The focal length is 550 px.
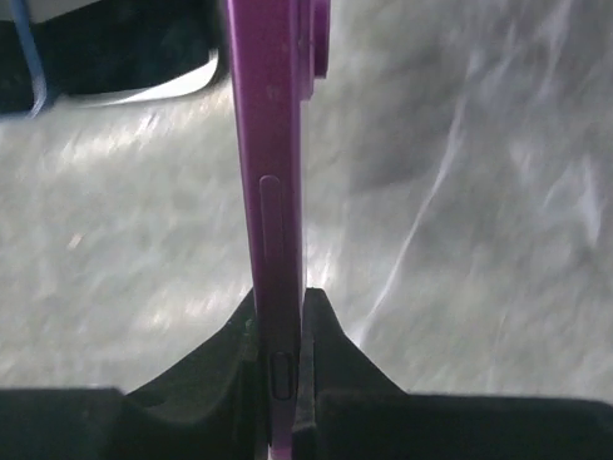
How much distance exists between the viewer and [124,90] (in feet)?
0.656

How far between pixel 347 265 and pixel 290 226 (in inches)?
5.16

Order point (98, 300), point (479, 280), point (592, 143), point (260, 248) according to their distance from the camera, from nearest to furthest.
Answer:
point (260, 248), point (592, 143), point (479, 280), point (98, 300)

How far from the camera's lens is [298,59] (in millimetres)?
73

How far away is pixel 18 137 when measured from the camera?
22.5cm

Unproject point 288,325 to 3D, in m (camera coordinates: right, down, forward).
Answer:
(-0.003, 0.018, 0.102)

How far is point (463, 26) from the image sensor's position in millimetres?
173

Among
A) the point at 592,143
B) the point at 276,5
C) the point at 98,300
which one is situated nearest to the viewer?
the point at 276,5

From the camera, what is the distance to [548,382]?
21.8 cm

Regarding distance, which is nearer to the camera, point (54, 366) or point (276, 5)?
point (276, 5)

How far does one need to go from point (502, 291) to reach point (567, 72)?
0.269 feet

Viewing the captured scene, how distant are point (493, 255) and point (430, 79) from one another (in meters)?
0.069

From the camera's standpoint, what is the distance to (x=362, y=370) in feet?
0.288

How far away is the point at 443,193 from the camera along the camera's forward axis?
19.6 cm

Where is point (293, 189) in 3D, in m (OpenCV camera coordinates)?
(-0.002, -0.006, 0.083)

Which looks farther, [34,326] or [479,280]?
[34,326]

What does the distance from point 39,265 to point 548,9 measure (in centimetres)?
23.0

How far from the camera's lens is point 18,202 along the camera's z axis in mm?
238

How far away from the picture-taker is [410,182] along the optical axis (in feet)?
0.647

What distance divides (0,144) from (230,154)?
4.00 inches

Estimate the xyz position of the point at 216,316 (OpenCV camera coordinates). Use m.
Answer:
(-0.040, 0.038, 0.239)

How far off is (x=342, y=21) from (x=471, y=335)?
0.423ft

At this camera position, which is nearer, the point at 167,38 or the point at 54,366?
the point at 167,38
